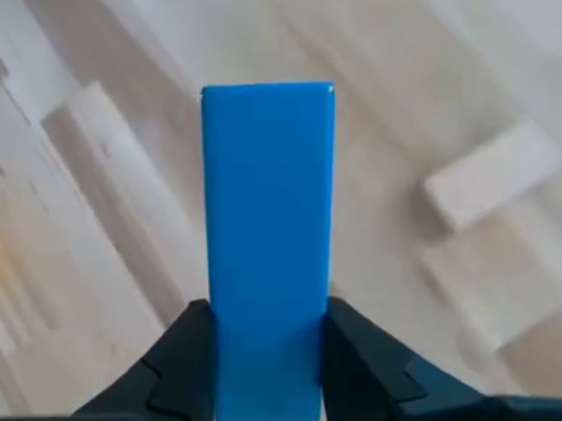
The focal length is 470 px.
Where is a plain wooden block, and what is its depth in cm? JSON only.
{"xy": [516, 160], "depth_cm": 22.5}
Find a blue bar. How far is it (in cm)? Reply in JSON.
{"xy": [268, 121], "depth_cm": 8.4}
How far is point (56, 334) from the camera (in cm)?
26.2
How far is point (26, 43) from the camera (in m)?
0.298
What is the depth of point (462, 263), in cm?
23.5
